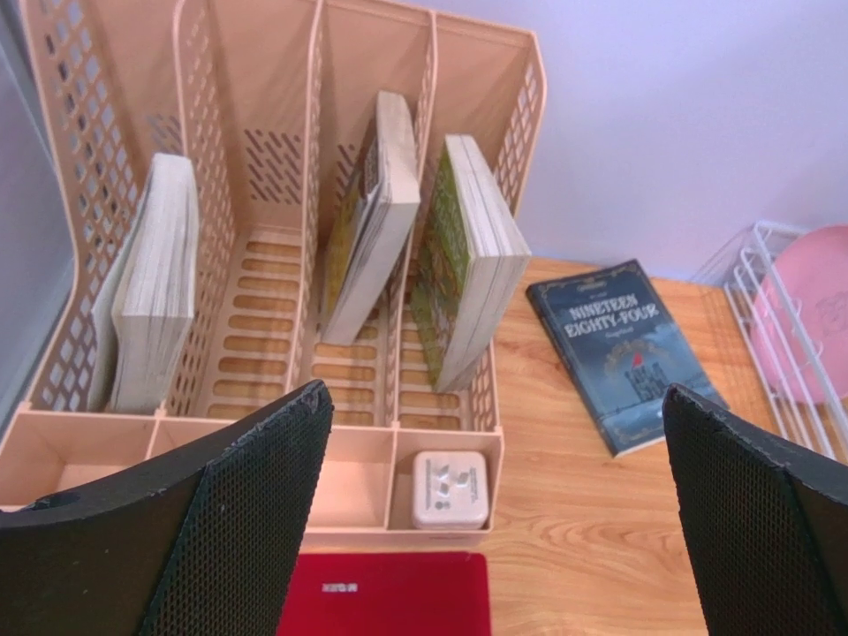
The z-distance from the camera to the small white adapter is 0.446 m.
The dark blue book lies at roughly 0.640 m from the camera.
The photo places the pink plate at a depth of 0.620 m.
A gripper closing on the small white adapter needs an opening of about 0.056 m.
